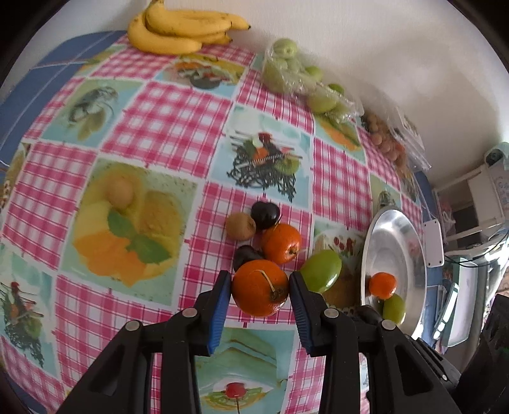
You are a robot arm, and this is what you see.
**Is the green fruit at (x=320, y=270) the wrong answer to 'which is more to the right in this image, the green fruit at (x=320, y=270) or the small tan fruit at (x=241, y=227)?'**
no

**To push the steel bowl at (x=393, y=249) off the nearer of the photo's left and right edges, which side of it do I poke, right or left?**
left

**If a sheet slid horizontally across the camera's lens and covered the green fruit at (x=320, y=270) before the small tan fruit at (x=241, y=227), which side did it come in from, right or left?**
right

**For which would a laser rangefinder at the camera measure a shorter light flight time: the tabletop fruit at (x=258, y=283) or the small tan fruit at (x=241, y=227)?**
the tabletop fruit

